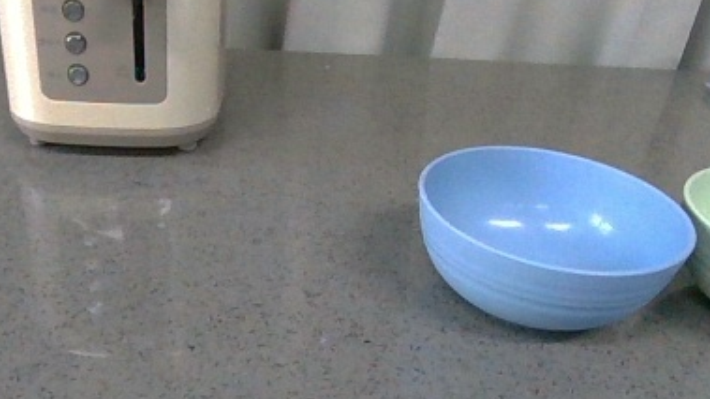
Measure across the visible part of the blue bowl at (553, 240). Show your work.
True size ≈ 11.6 cm
Edges: (420, 214), (679, 266)
Size in the image = sqrt((679 - 420)^2 + (266 - 214)^2) = 264 px
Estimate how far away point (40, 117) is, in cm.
50.9
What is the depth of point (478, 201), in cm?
43.1
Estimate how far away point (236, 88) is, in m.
0.674
